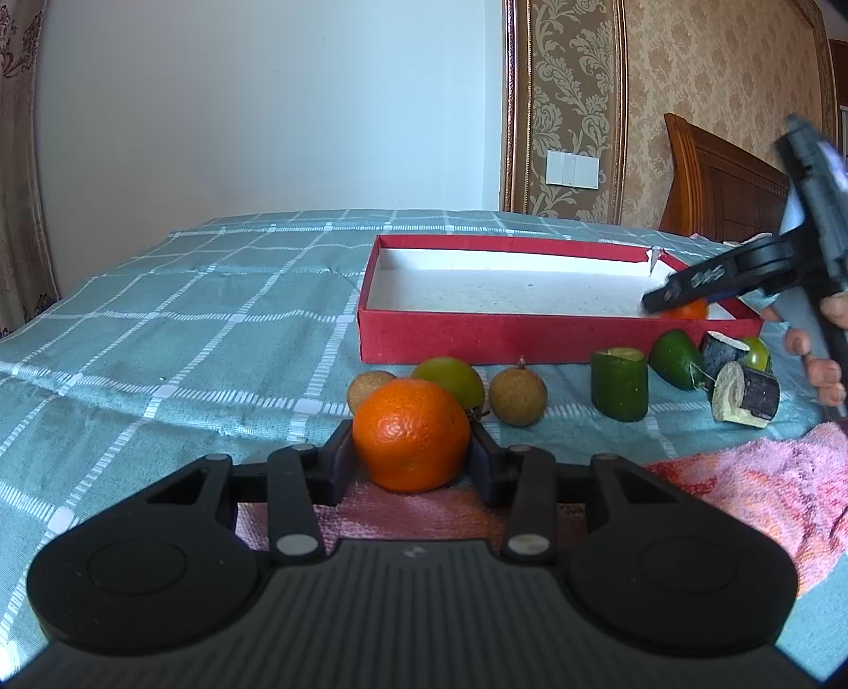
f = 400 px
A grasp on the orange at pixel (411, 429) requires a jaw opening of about 4.0 cm.
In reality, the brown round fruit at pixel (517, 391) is 2.7 cm wide.
